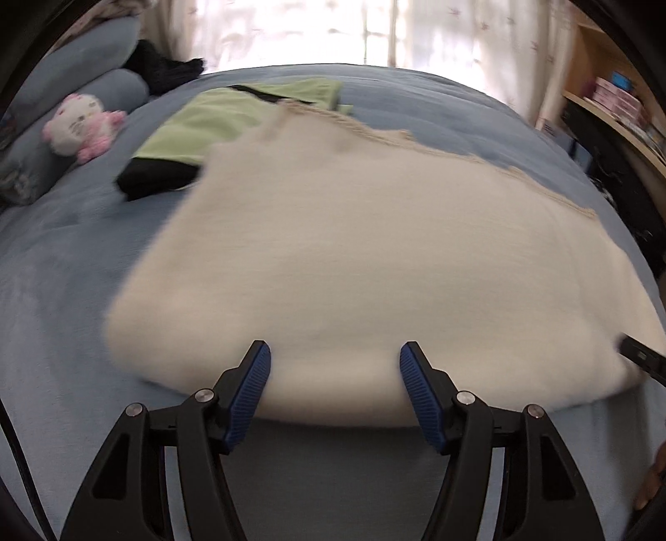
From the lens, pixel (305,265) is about 13.7 cm away.
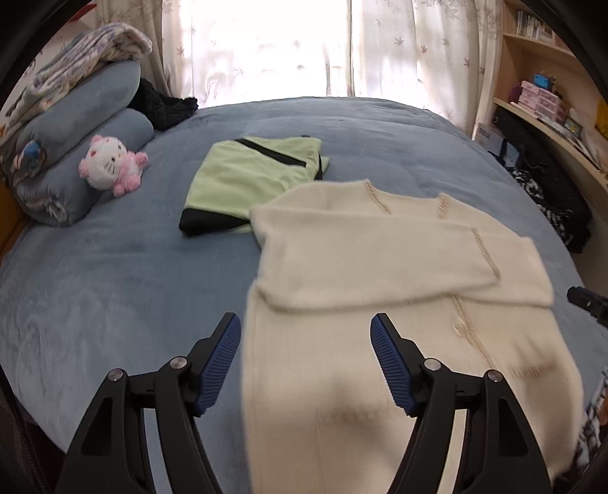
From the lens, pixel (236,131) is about 71.4 cm away.
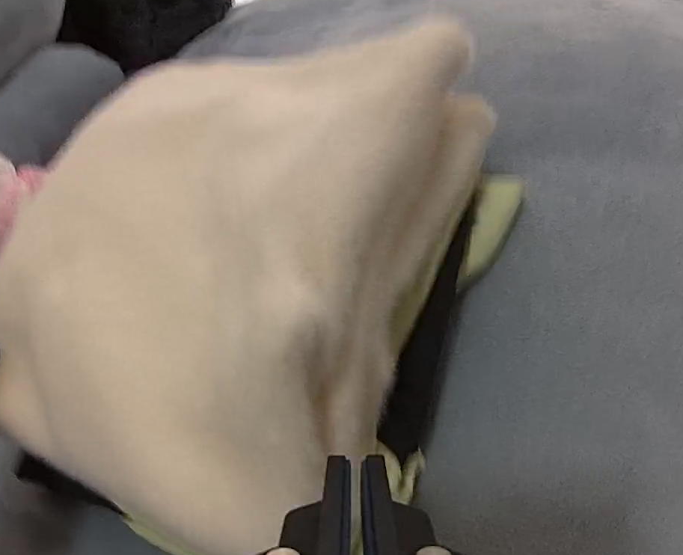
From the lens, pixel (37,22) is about 61.6 cm away.
